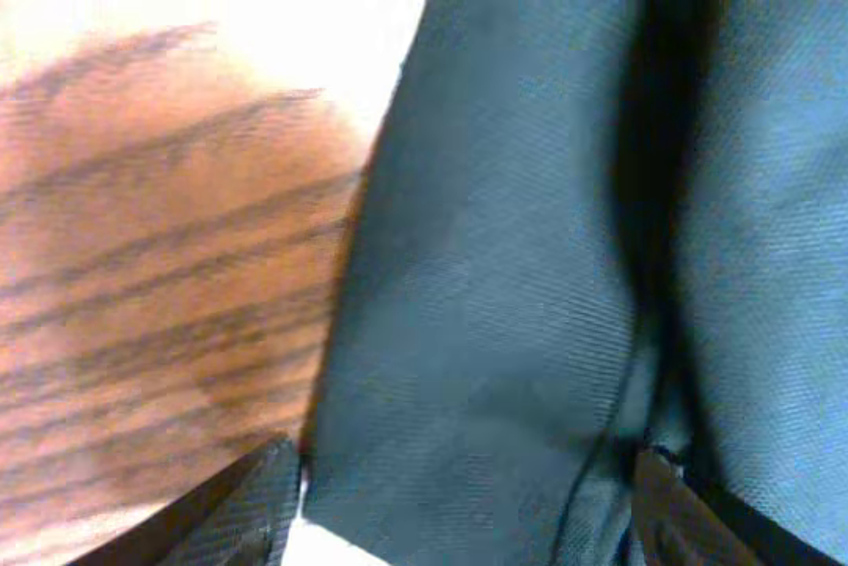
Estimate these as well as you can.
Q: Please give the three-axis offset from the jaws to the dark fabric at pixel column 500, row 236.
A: Right: 0.006 m, up: 0.040 m, forward: 0.015 m.
